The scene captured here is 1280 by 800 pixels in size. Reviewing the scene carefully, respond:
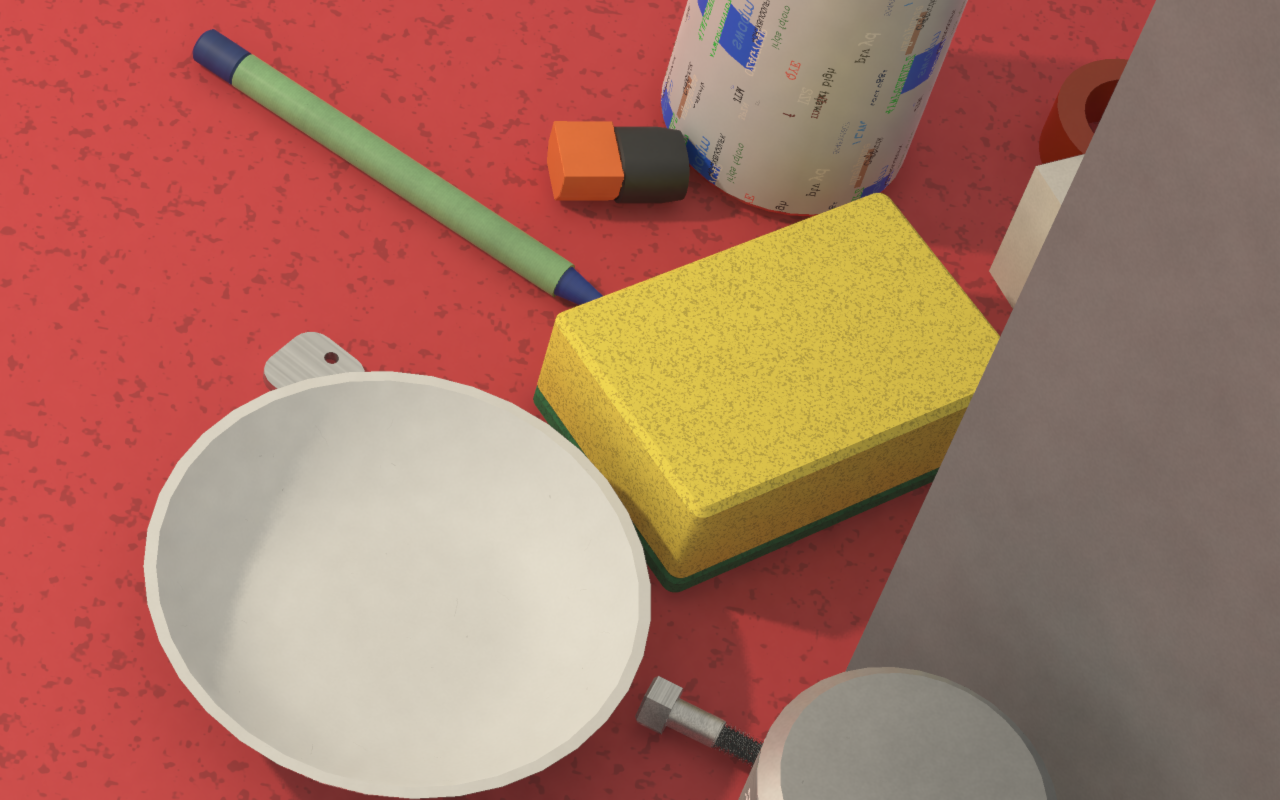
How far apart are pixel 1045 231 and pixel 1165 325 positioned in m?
0.27

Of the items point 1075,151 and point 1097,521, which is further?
point 1075,151

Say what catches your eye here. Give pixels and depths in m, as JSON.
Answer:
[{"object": "bolt", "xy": [692, 721], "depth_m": 0.817}, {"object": "bowl", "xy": [397, 584], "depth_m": 0.830}]

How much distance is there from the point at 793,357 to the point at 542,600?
0.09 meters

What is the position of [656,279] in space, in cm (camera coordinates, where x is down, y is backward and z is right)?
(-3.2, -86.4, 0.4)

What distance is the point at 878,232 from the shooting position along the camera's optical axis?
0.89 m

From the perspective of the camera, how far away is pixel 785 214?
93.8 cm

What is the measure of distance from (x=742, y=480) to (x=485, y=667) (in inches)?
3.18

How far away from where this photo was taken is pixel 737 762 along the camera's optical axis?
0.82 metres

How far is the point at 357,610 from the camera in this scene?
2.701 feet

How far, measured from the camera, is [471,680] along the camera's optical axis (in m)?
0.82

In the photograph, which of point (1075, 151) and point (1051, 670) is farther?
point (1075, 151)

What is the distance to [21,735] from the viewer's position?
78.8 cm

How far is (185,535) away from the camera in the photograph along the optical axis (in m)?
0.81

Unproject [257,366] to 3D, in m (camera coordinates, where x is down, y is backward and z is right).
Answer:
(-0.009, -0.868, -0.102)

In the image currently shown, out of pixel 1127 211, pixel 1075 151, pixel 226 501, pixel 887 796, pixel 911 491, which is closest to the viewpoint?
pixel 1127 211

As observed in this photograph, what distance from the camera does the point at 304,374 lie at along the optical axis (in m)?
0.86

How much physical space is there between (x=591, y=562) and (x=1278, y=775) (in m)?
0.22
